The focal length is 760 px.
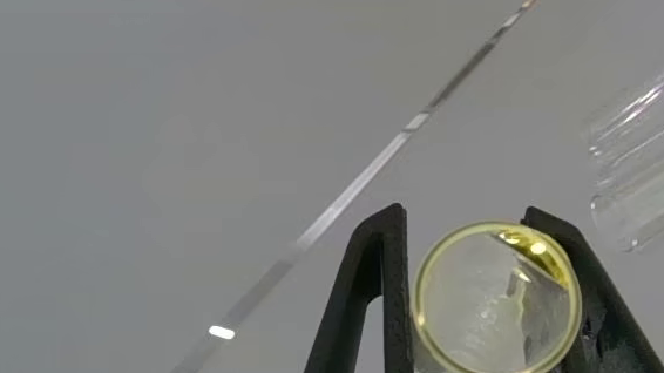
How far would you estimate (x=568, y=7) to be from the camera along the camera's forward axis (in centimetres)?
45.1

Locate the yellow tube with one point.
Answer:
[493,303]

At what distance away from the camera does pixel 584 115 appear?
463 millimetres

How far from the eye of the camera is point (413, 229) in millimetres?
486

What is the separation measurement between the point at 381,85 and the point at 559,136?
11.5 centimetres

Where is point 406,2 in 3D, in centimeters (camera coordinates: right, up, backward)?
(4.6, 10.8, -45.9)

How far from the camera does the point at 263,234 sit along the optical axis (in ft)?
1.622

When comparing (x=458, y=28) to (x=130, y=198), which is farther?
(x=130, y=198)

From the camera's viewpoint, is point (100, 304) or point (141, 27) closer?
point (141, 27)

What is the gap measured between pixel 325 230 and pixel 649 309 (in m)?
0.222

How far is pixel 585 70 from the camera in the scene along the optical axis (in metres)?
0.457

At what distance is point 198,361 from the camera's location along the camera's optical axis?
51.5 centimetres

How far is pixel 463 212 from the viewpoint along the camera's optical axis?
481 mm

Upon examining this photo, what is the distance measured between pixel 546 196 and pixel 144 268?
264mm

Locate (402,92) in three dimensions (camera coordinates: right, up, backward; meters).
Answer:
(0.045, 0.057, -0.469)

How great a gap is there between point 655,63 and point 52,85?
0.368 metres

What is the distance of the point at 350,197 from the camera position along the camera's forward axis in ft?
1.592

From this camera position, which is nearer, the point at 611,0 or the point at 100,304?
the point at 611,0
